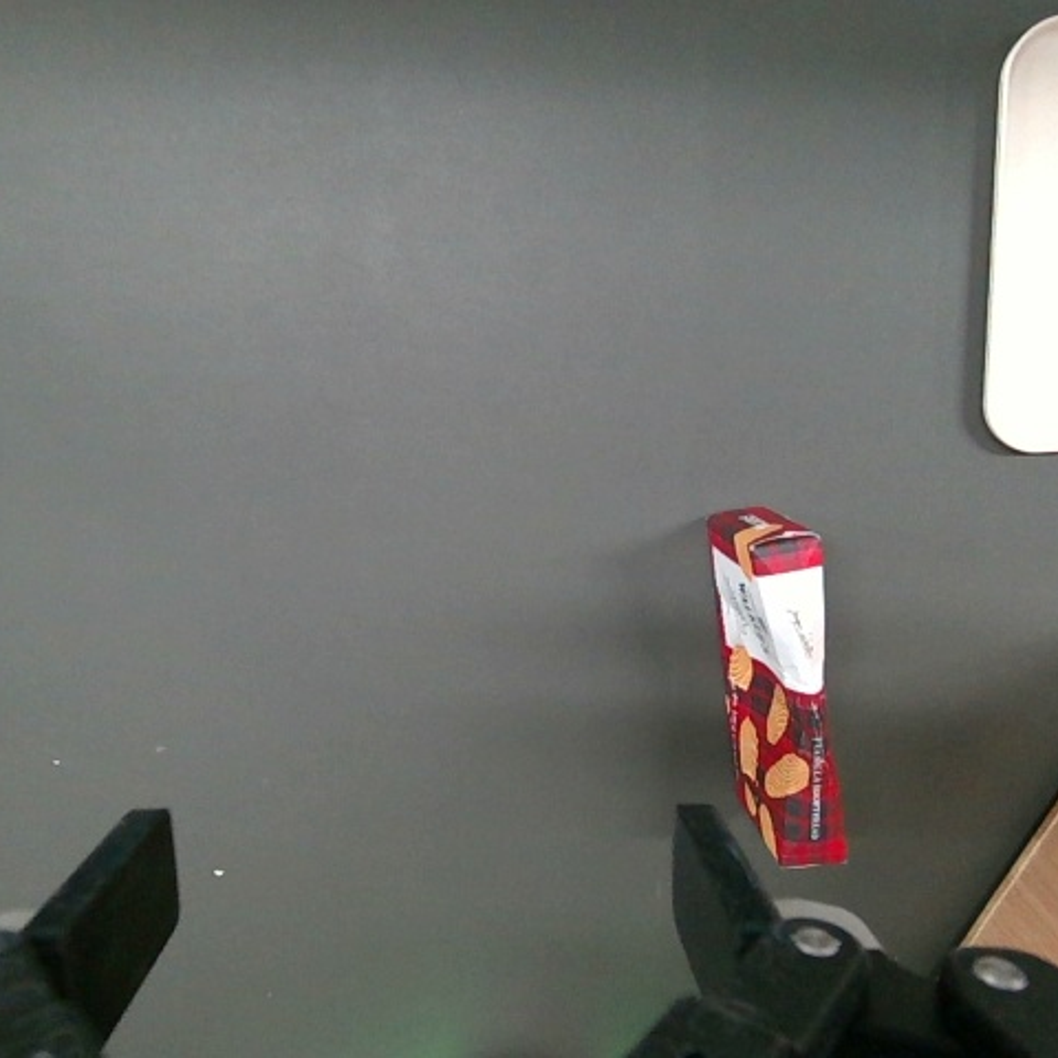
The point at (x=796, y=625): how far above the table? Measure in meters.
0.113 meters.
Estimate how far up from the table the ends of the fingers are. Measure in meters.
0.439 meters.
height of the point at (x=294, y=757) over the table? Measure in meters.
0.000 meters.
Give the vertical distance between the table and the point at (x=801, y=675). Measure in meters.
0.113 meters.
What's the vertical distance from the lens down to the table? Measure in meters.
0.589 meters.
